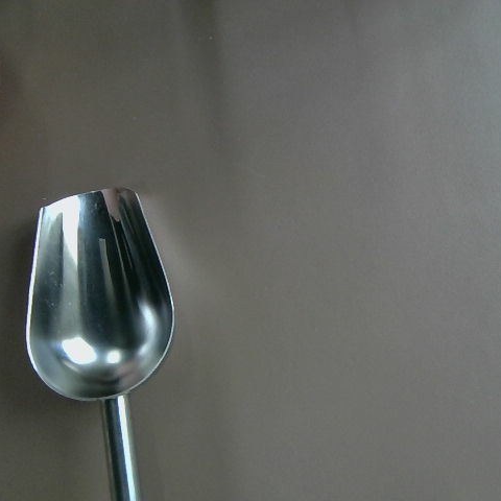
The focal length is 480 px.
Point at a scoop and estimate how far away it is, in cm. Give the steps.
Location: (100, 314)
Edges: (26, 344), (170, 344)
Apparent span = 170 - 26 = 144 px
Actual span ≈ 9.2 cm
Depth = focal length · actual span / apparent span = 480 · 9.2 / 144 = 30.7 cm
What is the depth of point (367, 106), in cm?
36.3
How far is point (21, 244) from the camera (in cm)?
35.5
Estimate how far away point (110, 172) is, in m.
0.358
